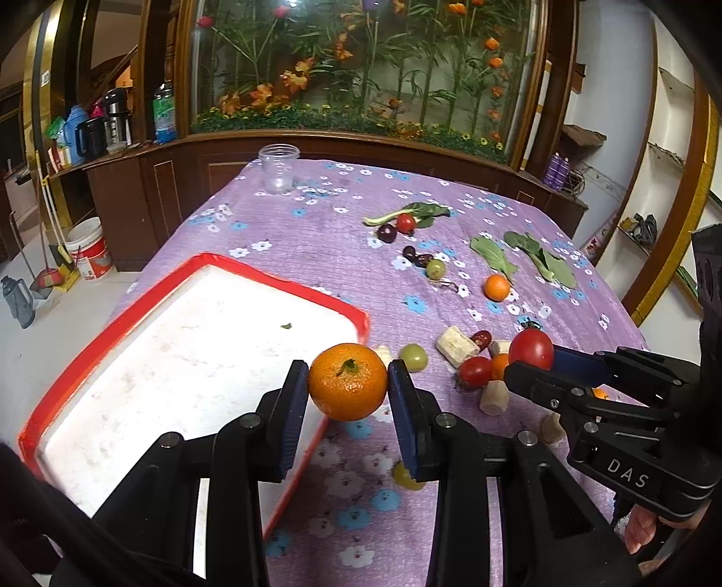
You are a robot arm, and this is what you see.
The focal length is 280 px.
At which pixel can you see a tomato, and how far away, in centimeters?

x=531, y=348, 12.7 centimetres

Point to the red tray.

x=289, y=286

Find an orange mandarin and give the pixel.

x=349, y=382

Is a green grape in the frame? Yes or no?

yes

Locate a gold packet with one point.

no gold packet in view

